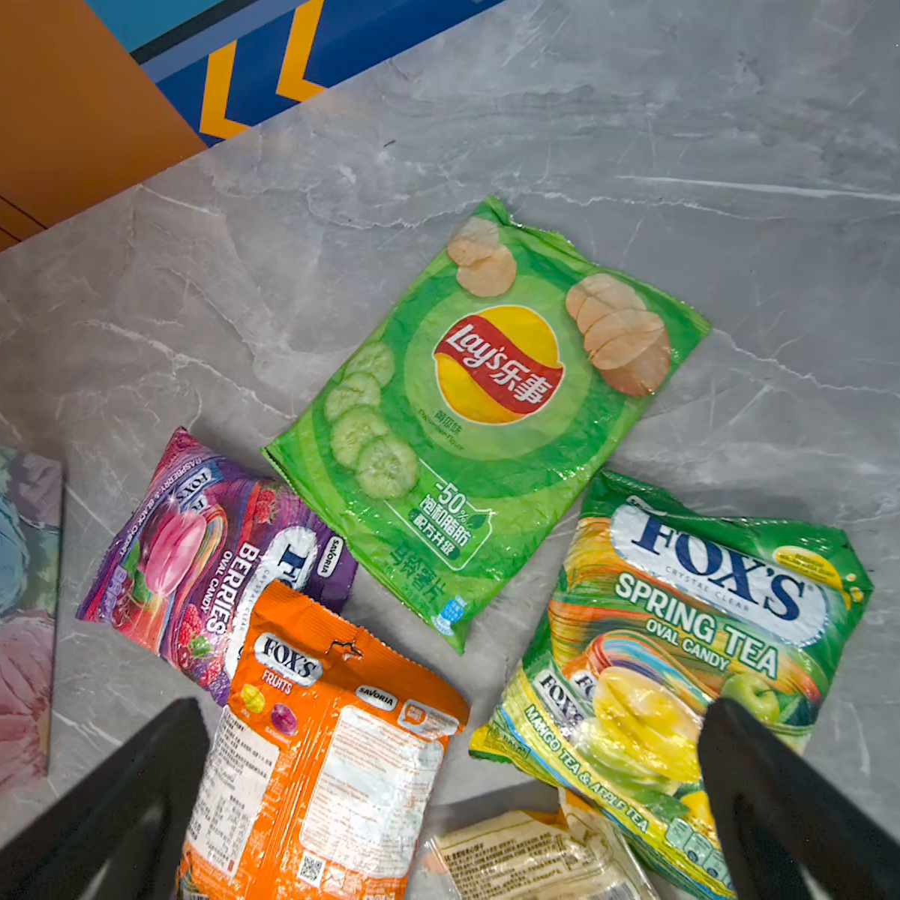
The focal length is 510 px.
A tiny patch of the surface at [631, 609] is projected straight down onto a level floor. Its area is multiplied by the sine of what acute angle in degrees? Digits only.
86
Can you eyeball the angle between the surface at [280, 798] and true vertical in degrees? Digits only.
84
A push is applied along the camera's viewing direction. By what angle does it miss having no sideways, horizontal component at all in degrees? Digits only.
23
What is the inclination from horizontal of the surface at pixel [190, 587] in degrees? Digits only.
5
